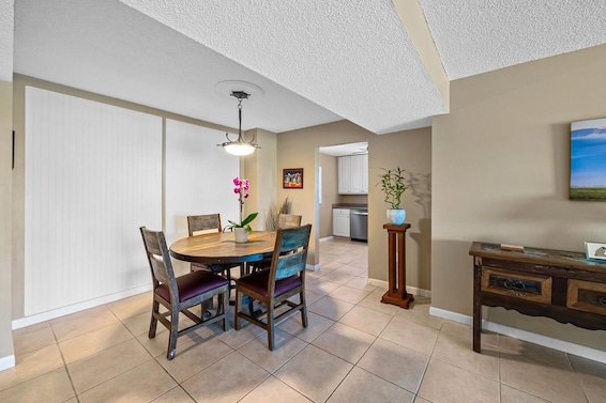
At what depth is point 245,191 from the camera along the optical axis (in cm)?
419

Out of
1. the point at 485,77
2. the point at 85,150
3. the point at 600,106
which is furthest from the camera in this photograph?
the point at 85,150

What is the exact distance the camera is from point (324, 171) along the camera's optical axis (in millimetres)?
6303

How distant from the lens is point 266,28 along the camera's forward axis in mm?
1165

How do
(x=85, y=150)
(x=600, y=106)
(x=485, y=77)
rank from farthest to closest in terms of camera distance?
(x=85, y=150) → (x=485, y=77) → (x=600, y=106)

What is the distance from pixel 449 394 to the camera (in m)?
1.45

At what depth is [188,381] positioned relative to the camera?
1645 millimetres

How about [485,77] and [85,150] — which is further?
[85,150]

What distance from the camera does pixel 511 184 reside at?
6.43ft

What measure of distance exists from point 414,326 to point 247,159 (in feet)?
11.5

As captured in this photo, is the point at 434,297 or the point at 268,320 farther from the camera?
the point at 434,297

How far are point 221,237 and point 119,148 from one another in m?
1.75

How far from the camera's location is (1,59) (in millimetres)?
1595

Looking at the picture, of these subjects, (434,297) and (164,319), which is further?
(434,297)

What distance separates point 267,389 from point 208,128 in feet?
11.7

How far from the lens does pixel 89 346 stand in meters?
2.07

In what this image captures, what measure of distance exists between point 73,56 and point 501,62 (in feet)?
11.9

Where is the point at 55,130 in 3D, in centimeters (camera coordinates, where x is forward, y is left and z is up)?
(258, 261, 75)

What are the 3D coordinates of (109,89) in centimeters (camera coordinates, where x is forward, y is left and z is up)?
(268, 214, 125)

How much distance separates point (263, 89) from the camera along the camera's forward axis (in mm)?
2559

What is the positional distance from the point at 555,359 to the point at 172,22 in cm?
335

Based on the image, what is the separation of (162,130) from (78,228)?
1.54 m

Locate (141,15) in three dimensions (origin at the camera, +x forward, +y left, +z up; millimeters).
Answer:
(1525, 1024, 1193)
